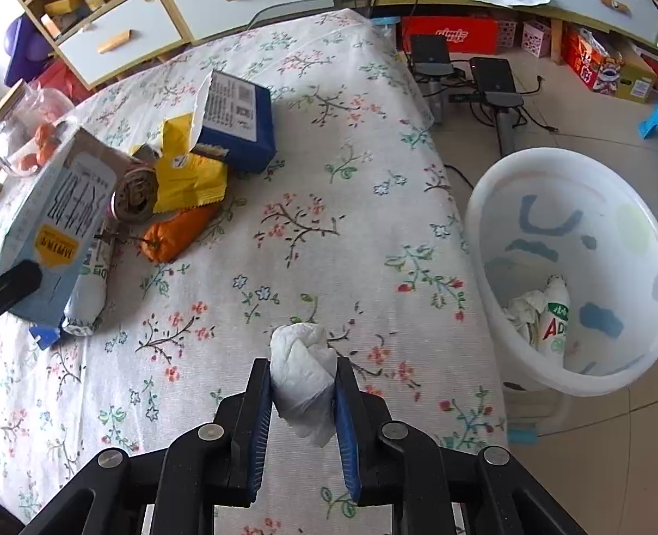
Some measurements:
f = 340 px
[INFO] distance the surface at (370,418) to the surface at (482,32) (meters): 1.017
[INFO] viewer distance to the surface at (159,182) (meters): 0.220
[INFO] distance from camera to the surface at (482,32) (meters): 0.692
